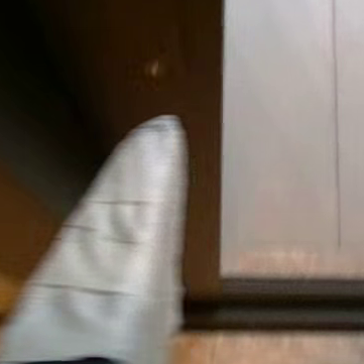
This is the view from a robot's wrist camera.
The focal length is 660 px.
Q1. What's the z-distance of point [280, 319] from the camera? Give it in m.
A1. ~1.15 meters.

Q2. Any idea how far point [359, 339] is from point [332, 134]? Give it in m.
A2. ~0.39 meters.

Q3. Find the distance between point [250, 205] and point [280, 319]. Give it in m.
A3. ~0.22 meters.

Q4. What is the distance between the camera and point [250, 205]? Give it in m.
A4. ~1.23 meters.

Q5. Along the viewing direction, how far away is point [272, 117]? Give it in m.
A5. ~1.26 meters.

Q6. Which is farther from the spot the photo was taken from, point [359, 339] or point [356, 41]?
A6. Point [356, 41].

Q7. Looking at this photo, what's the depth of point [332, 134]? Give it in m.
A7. ~1.25 meters.

